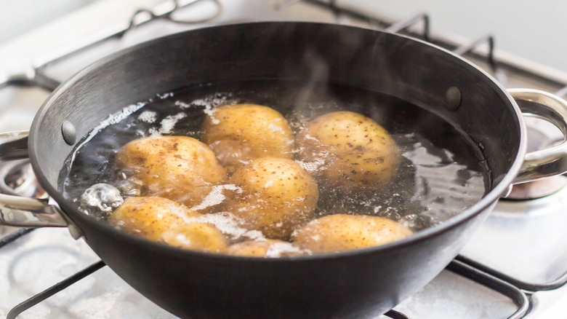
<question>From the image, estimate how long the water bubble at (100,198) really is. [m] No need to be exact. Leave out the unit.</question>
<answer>0.03</answer>
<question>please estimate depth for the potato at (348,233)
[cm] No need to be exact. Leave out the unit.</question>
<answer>44</answer>
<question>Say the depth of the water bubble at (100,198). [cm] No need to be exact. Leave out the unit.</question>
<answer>48</answer>
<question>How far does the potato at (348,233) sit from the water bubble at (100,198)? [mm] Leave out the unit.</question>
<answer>157</answer>
